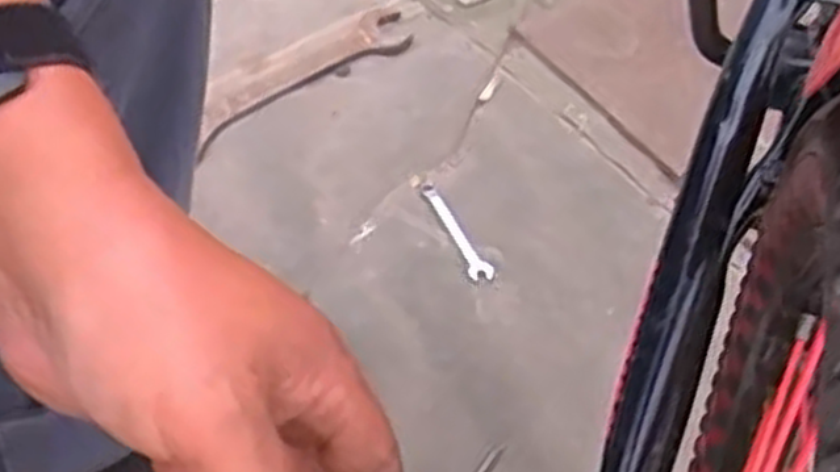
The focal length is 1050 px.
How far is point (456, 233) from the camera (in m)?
0.814
